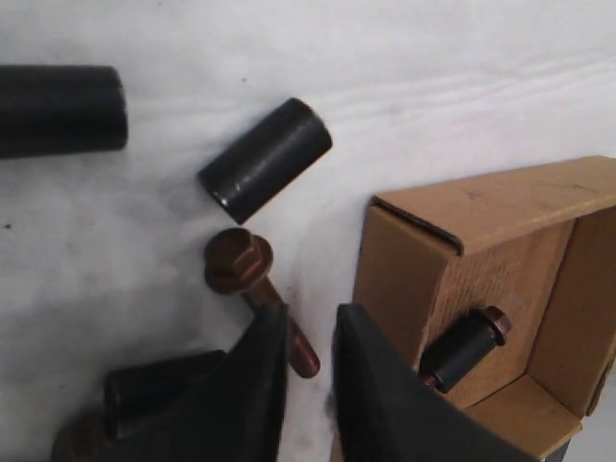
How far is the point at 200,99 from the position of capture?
118 mm

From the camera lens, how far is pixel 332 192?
0.154 m

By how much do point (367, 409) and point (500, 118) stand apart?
0.480ft

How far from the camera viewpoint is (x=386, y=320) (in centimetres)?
16.3

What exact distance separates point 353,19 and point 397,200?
0.059 meters

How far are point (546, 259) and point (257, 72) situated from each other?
0.644 feet

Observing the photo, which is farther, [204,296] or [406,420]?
[204,296]

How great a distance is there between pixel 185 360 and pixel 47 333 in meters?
0.038

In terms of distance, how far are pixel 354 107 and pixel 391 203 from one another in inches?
1.33

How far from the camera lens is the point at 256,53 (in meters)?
0.121

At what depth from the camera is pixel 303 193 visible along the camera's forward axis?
14.8 centimetres

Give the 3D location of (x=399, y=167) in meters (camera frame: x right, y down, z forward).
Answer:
(0.032, -0.015, 0.167)

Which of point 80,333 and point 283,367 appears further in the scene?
point 80,333

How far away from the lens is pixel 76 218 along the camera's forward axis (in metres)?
0.113

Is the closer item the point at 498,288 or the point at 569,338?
the point at 498,288

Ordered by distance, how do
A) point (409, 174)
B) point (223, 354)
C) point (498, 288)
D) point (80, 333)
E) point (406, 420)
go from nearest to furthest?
point (406, 420), point (80, 333), point (223, 354), point (409, 174), point (498, 288)

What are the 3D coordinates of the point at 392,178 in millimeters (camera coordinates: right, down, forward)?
(29, -11, 167)

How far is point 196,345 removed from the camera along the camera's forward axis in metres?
0.147

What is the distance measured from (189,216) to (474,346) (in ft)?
0.495

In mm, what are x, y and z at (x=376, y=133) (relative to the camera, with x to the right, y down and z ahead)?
(22, -25, 154)

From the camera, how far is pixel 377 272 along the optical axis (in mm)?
163

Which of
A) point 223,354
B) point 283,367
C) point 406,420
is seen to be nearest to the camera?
point 406,420

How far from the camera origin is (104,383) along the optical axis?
134 millimetres
